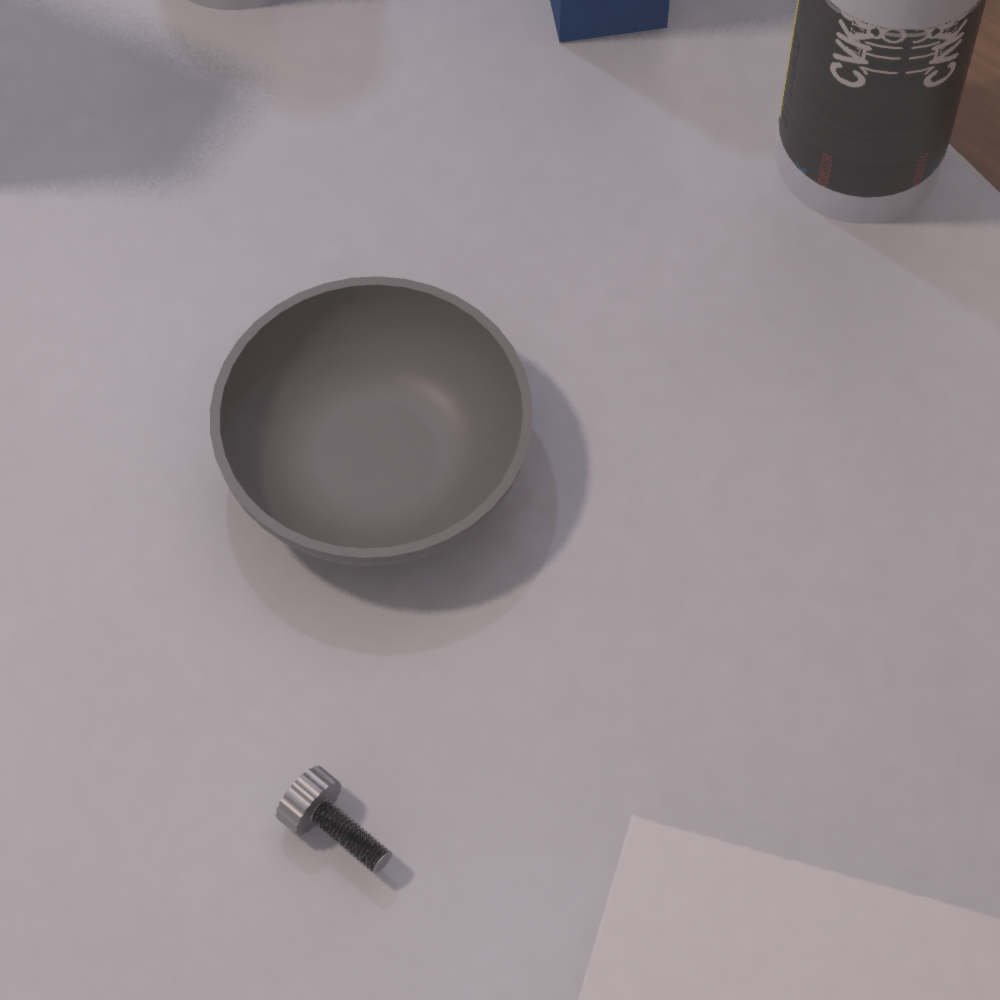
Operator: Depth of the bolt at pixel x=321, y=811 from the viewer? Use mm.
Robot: 722 millimetres
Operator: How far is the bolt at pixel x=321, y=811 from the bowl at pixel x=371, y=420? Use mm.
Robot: 132 millimetres
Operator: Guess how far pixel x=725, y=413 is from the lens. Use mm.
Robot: 796 millimetres
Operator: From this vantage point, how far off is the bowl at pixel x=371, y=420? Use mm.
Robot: 791 millimetres
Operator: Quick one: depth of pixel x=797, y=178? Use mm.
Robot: 825 millimetres
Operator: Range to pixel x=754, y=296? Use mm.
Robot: 816 millimetres
